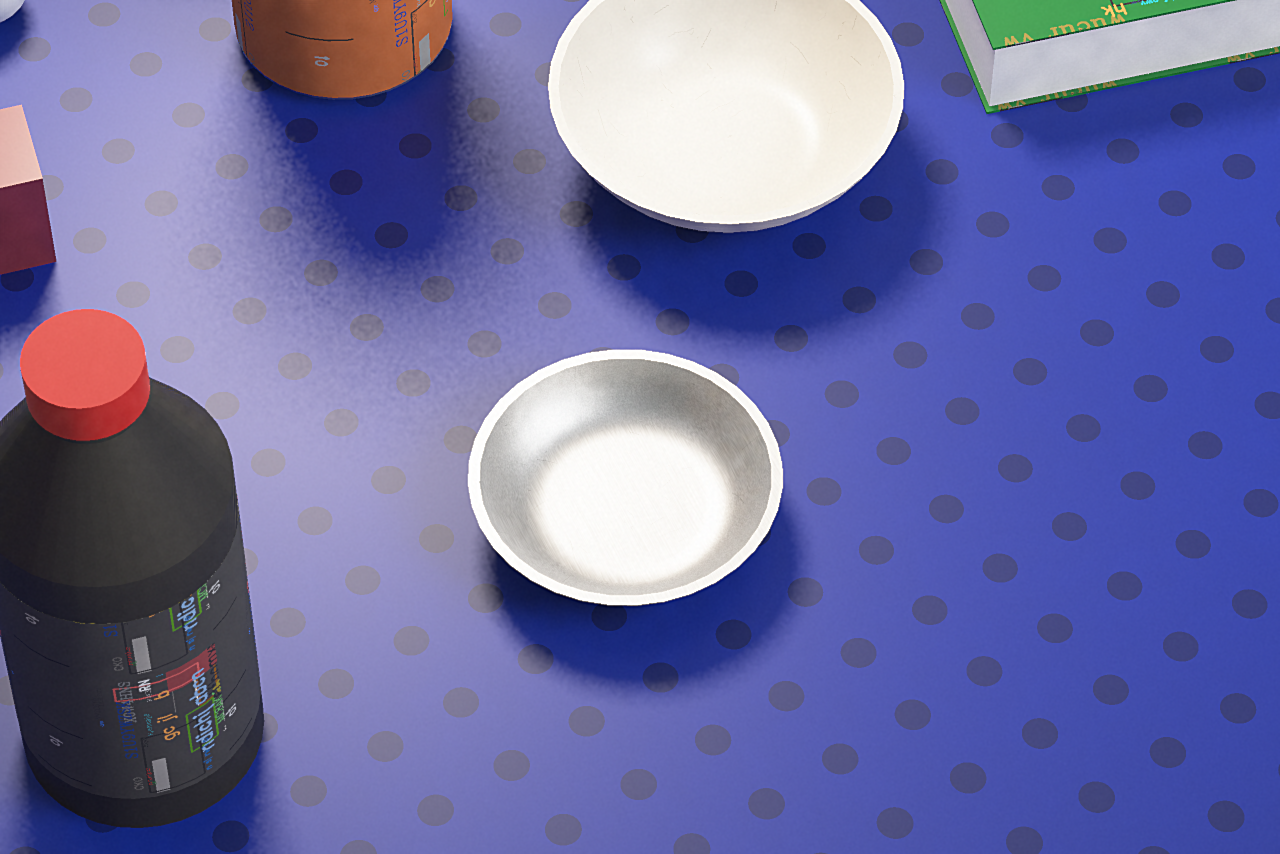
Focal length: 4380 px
Can you estimate how far the spot at (959, 400) is from the bottle at (123, 583)?
A) 47 cm B) 10 cm C) 28 cm D) 17 cm
C

Can you estimate how far the spot at (239, 753) is from the bowl at (726, 105)?
A) 7 cm B) 27 cm C) 14 cm
B

Can you estimate how far the spot at (217, 786) is from the spot at (924, 231)?
A) 45 cm B) 28 cm C) 72 cm D) 17 cm
B

